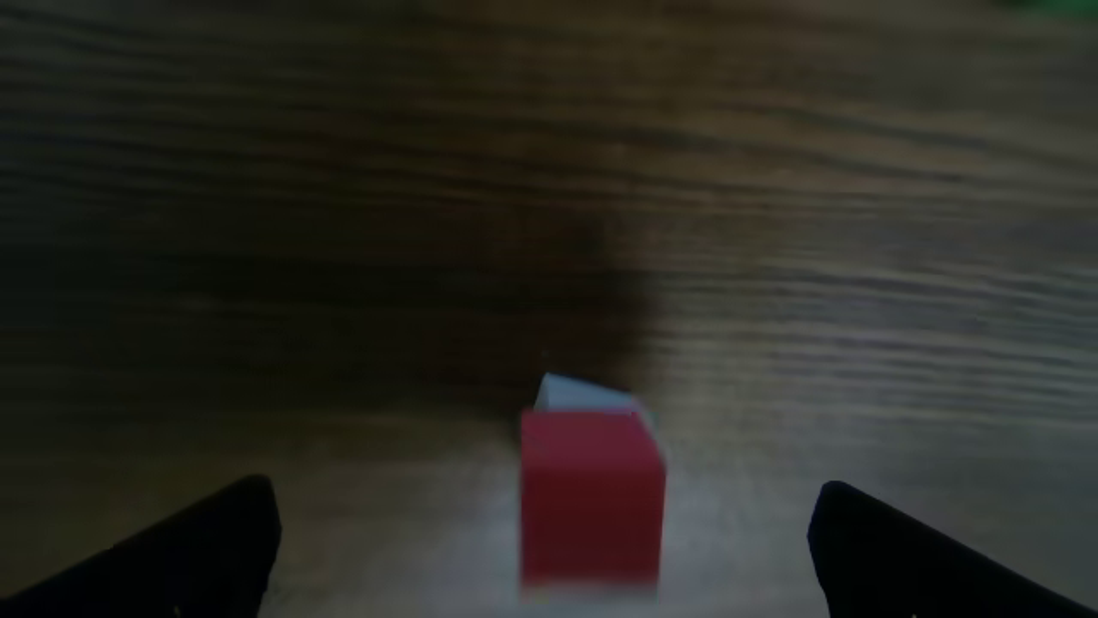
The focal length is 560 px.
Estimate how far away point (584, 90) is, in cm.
13.5
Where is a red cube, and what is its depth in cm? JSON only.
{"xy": [592, 462], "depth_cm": 9.7}
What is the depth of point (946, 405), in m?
0.154
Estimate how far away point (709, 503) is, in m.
0.156
